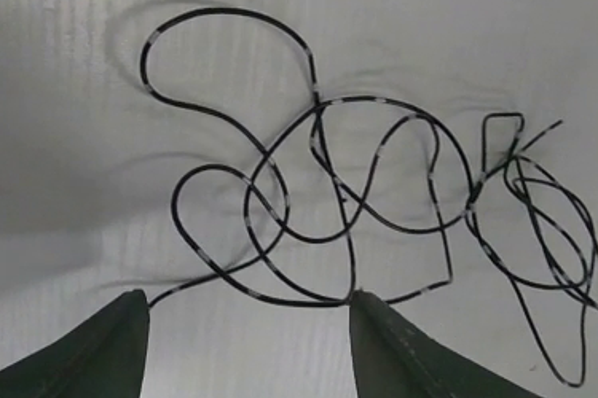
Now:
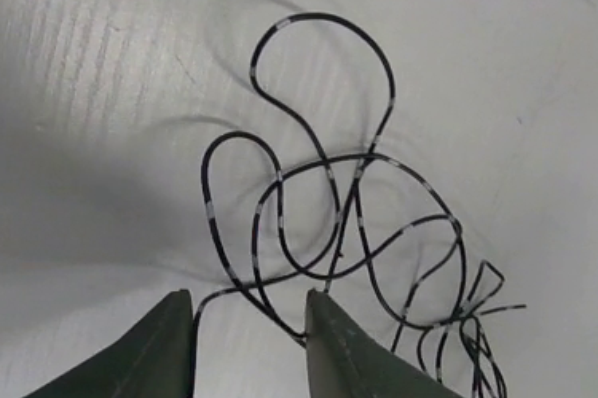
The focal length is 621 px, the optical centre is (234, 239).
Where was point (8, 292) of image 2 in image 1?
[37, 186]
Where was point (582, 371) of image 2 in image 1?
out of view
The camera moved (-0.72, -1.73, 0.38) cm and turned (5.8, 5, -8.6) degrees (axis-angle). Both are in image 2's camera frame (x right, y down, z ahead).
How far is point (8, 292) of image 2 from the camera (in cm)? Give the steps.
Same point in image 1: (37, 186)
Lens distortion: small
Without the rotation = (37, 186) rotated by (-5.8, -5, 8.6) degrees = (-17, 214)
Parallax in y = 214 - 292 = -78 px
Pixels from centre = 214 - 239 = -25 px
Depth = (focal length * move down - pixels from centre * move ahead) / parallax = (621 * (-1.73) - (-25) * 0.38) / (-78) = (-1074.33 - (-9.5)) / (-78) = -1064.83 / (-78) = 13.7 cm
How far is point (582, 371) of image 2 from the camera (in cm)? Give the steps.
Same point in image 1: out of view, so can't triangulate
Estimated depth ≈ 30.3 cm
